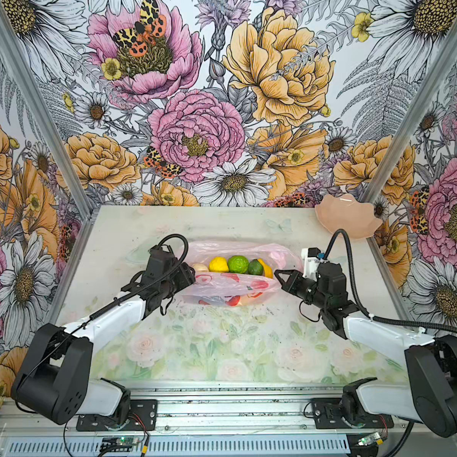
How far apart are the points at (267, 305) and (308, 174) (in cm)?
54.9
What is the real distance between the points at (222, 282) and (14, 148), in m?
0.716
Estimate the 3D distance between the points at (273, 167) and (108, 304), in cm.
81.5
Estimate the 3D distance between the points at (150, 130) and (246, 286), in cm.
62.3
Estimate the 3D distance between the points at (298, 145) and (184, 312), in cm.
71.0
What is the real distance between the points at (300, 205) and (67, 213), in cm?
96.5
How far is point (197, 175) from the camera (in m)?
1.145
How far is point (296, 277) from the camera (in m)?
0.783
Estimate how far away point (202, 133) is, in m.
1.006
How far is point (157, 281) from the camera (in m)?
0.630
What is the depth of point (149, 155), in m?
1.074
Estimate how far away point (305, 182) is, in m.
1.181
